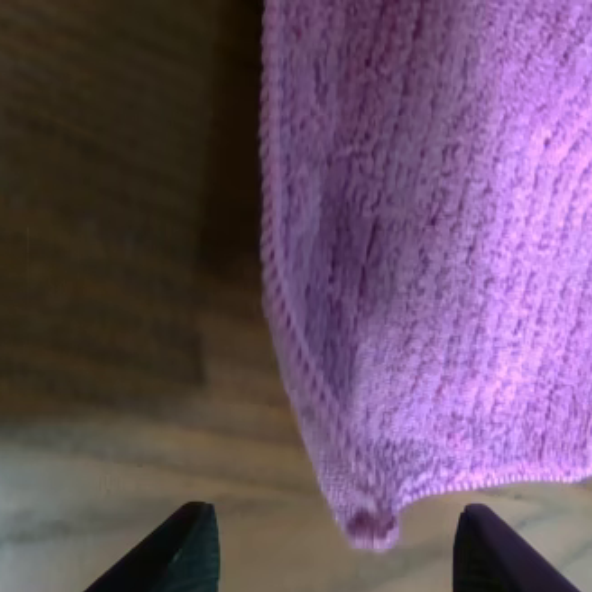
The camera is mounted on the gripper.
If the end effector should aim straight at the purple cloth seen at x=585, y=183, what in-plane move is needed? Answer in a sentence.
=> The planar move that aligns the end effector with the purple cloth is 5.7 cm right and 4.4 cm up.
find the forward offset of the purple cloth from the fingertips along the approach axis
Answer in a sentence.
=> Projected onto the approach axis, the distance from the fingertips to the purple cloth comes to 6.0 cm.
